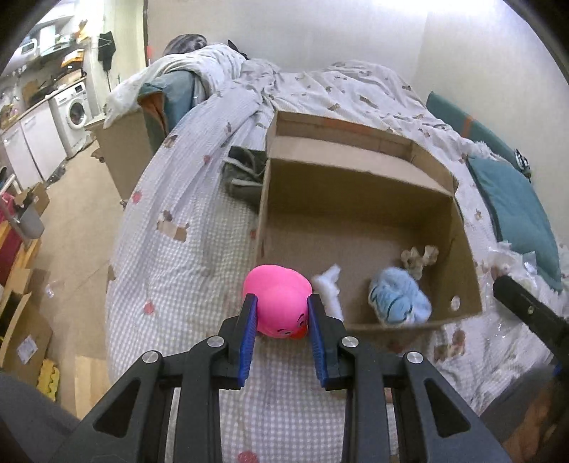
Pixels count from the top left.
(1) distance camera the pink duck @ column 279, row 303
Solution: Approx. 11.3 centimetres
(2) I'm wondering how far the spot at pixel column 129, row 206 is from the box @ column 356, row 214.
Solution: Approx. 39.8 centimetres
(3) Identify the one closer to the camera: the box @ column 356, row 214 or the blue scrunchie @ column 400, row 299.
Solution: The blue scrunchie
(4) Need depth of the spot at pixel column 383, row 263 from the camera.
Solution: Approx. 31.1 centimetres
(5) How much more distant from the viewpoint is the spot at pixel column 117, row 274 than the spot at pixel column 261, row 320?
Solution: Approx. 14.1 centimetres
(6) The pink duck @ column 279, row 303 from the spot at pixel column 362, row 102, distance?
Solution: Approx. 114.6 centimetres
(7) Kindly provide the distance between the spot at pixel column 163, row 212 and the blue scrunchie @ column 400, row 299.
Solution: Approx. 37.6 centimetres
